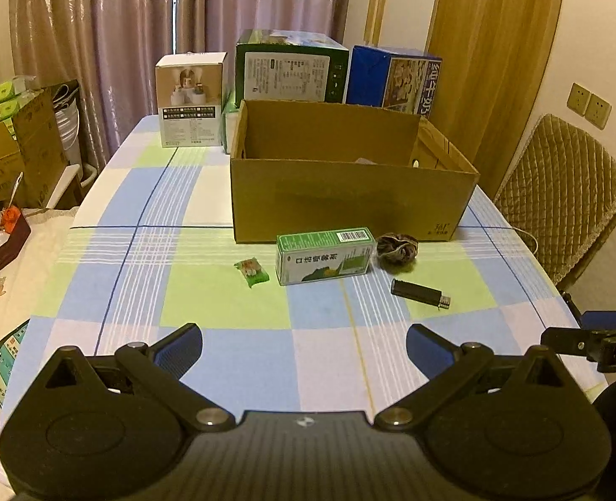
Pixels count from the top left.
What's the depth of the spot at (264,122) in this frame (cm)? 51 centimetres.
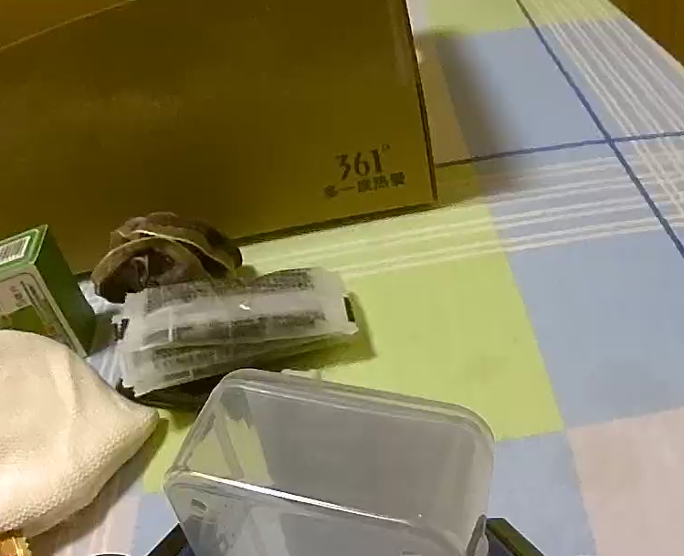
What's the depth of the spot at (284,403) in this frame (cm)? 11 centimetres.
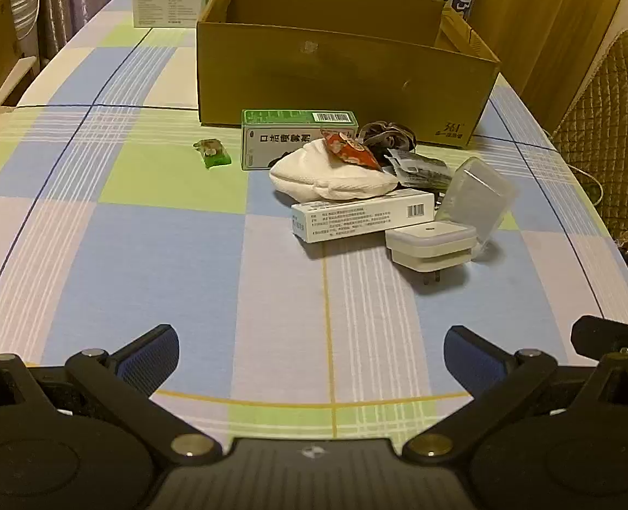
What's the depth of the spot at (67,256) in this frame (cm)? 31 centimetres.
